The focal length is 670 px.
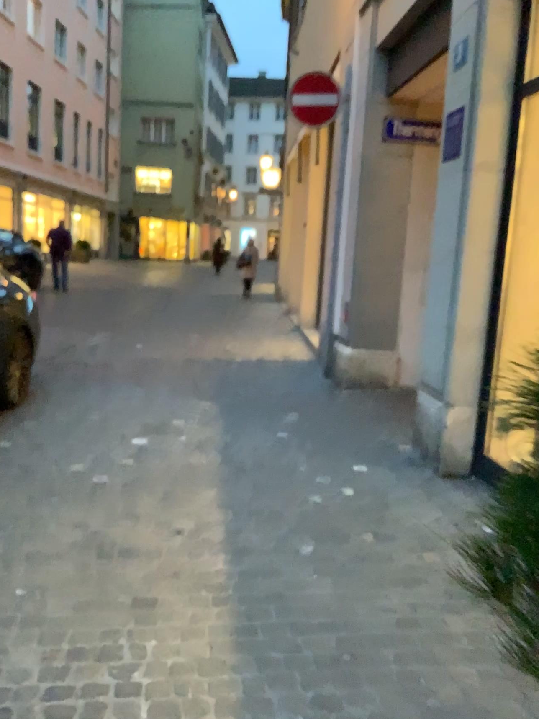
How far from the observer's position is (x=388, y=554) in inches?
115

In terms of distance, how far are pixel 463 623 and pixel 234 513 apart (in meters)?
1.26

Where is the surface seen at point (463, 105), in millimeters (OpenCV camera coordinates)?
(1083, -1418, 3775)

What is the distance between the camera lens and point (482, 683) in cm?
205

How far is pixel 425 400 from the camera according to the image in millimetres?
4394

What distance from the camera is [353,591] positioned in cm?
258

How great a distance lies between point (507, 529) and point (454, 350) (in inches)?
132

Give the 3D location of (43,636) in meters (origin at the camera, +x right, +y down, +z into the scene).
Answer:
(-0.75, 0.91, 2.22)

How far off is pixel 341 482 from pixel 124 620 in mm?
1706

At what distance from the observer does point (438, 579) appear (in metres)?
2.74

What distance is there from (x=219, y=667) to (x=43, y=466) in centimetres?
210

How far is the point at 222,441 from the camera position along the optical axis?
173 inches

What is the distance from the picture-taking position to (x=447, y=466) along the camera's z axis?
372 centimetres

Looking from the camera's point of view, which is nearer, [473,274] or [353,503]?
[353,503]

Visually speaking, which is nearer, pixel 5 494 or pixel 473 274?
pixel 5 494

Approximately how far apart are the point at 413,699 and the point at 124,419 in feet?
10.5

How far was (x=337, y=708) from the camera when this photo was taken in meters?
1.93

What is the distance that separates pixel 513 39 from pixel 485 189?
80cm

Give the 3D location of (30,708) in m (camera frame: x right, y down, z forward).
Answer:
(-0.67, 0.97, 1.88)

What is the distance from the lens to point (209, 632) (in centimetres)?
227
